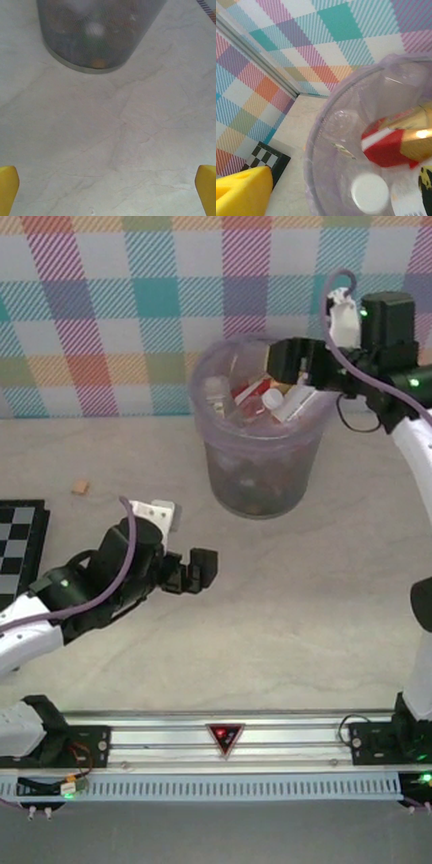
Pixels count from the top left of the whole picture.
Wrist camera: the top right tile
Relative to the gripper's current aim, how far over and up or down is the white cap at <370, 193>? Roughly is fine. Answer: right: 2 centimetres and down: 6 centimetres
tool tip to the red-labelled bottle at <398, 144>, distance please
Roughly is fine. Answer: approx. 13 centimetres
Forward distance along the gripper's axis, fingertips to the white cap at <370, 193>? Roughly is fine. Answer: approx. 4 centimetres
